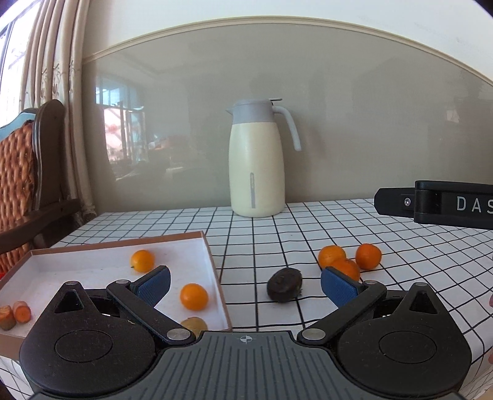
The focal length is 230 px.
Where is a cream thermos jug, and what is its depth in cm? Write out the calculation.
Pixel: (255, 150)
Endpoints: (262, 99), (266, 216)
Apparent size = √((266 - 262)² + (216 - 99)²) = 117 px
Actual size ≈ 26.4 cm
Depth = focal length · actual size / apparent size = 230 · 26.4 / 117 = 51.9 cm
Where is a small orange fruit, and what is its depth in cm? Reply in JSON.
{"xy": [368, 254], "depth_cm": 27.9}
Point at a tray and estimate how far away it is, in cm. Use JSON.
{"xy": [96, 266], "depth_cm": 31.0}
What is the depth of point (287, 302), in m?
0.248
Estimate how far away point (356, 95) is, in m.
0.560
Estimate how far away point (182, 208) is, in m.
0.627
